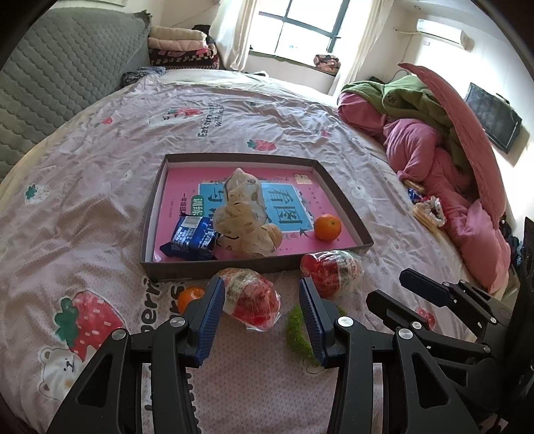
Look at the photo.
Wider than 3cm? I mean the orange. yes
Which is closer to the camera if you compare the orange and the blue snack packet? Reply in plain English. The nearer to the camera, of the orange and the blue snack packet, is the blue snack packet.
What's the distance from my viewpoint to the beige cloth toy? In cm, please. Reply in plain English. The camera sees the beige cloth toy at a depth of 20.0cm.
